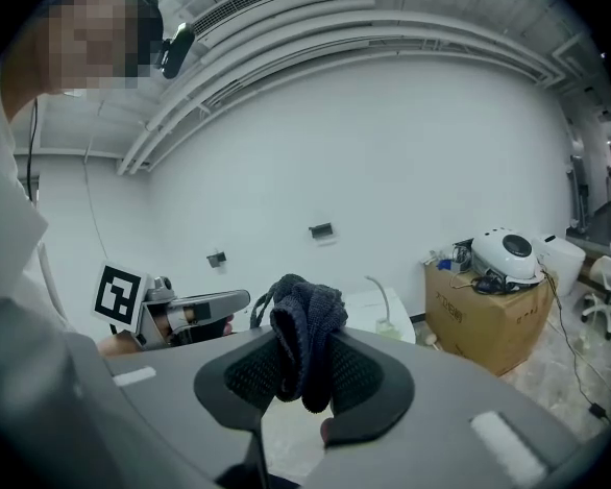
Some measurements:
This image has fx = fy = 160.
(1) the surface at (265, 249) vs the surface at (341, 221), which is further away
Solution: The surface at (265, 249)
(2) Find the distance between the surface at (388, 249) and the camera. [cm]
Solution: 123.6 centimetres
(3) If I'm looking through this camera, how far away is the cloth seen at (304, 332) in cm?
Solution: 8.7 centimetres
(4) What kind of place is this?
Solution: An indoor room with white walls
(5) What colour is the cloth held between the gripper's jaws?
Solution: Dark blue-grey
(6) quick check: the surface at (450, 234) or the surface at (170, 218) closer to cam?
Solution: The surface at (450, 234)
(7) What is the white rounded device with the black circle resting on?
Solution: A cardboard box
